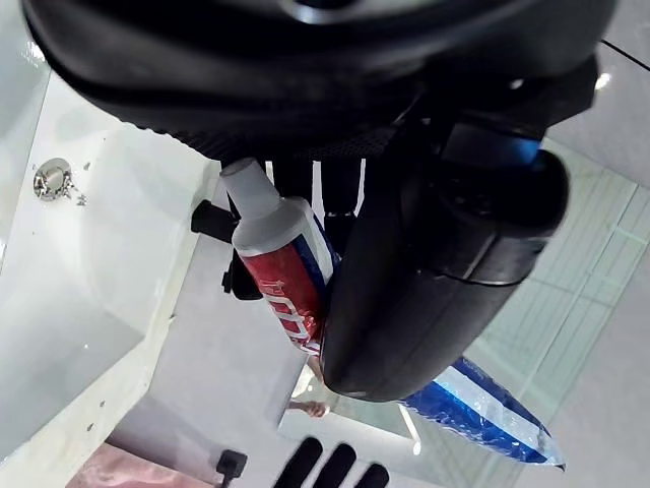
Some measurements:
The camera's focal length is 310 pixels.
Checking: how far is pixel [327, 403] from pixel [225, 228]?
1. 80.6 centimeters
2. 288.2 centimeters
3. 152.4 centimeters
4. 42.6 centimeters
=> 4.
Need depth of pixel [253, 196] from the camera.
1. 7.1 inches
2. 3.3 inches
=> 2.
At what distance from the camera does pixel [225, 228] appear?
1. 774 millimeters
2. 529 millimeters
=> 2.
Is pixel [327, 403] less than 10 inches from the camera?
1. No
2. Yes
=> 1.
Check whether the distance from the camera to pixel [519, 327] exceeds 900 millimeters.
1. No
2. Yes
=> 1.
